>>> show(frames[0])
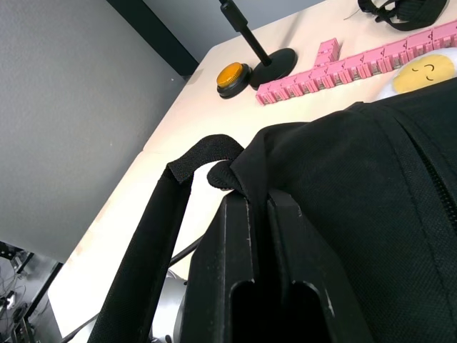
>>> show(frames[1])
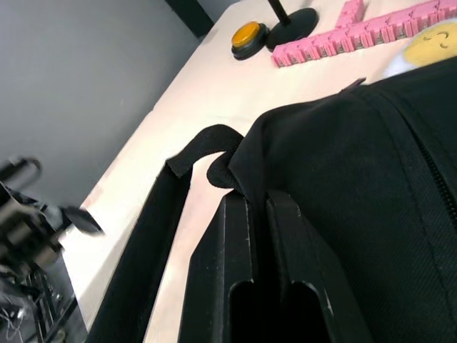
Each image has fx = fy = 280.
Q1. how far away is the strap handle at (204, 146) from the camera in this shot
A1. 11.4 centimetres.

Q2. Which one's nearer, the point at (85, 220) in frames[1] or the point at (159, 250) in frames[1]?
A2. The point at (159, 250) in frames[1].

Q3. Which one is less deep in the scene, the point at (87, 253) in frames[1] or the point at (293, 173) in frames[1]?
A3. The point at (293, 173) in frames[1].

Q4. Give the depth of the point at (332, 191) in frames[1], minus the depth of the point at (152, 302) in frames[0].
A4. 2.5 centimetres.

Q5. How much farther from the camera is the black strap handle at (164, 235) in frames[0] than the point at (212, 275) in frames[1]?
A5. 3.2 centimetres.

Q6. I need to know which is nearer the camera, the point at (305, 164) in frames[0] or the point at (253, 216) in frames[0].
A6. The point at (253, 216) in frames[0].

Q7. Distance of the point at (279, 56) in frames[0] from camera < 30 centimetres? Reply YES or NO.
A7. NO.

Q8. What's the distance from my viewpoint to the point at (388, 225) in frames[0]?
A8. 9.1 centimetres.

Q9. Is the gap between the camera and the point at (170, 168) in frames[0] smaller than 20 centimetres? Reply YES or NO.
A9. YES.

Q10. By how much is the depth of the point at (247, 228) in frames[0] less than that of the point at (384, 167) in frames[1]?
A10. 3.0 centimetres.

